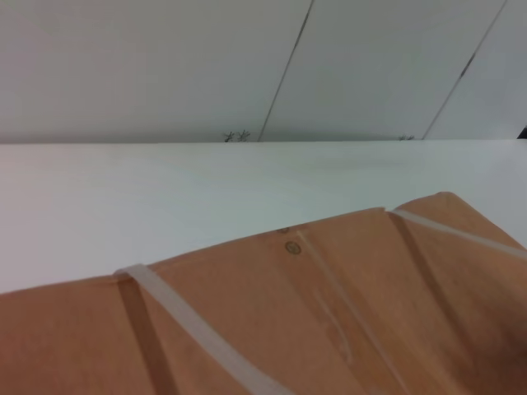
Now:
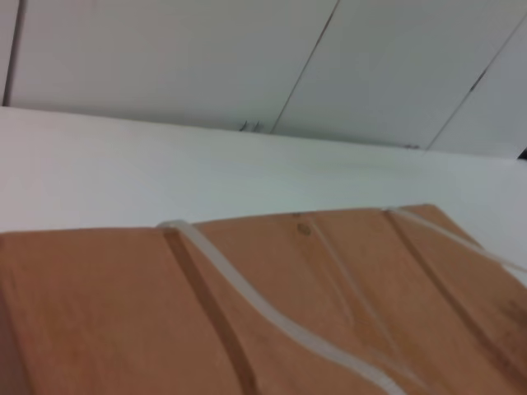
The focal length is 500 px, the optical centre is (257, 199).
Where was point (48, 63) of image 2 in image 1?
[16, 95]
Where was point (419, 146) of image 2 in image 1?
[414, 137]
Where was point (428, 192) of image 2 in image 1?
[428, 185]
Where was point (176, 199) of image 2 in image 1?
[162, 223]
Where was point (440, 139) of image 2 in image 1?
[436, 127]
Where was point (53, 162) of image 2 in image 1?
[29, 198]
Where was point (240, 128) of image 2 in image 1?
[226, 139]
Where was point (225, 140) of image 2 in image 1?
[210, 153]
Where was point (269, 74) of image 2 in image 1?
[250, 80]
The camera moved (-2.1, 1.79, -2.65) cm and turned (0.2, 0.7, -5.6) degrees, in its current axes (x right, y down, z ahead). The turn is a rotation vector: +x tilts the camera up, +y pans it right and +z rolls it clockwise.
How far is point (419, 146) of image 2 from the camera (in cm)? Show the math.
In image 1: (414, 137)
Lens distortion: small
Corrected for the turn = (414, 137) rotated by (-0.2, -0.7, 5.6) degrees = (412, 154)
Shift in y = 154 - 146 = 8 px, too small to triangulate
Depth by eye ≈ 102.7 cm
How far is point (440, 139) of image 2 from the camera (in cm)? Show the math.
In image 1: (436, 127)
Lens distortion: small
Corrected for the turn = (436, 127) rotated by (-0.2, -0.7, 5.6) degrees = (435, 147)
Shift in y = 147 - 139 = 8 px, too small to triangulate
Depth by eye ≈ 103.9 cm
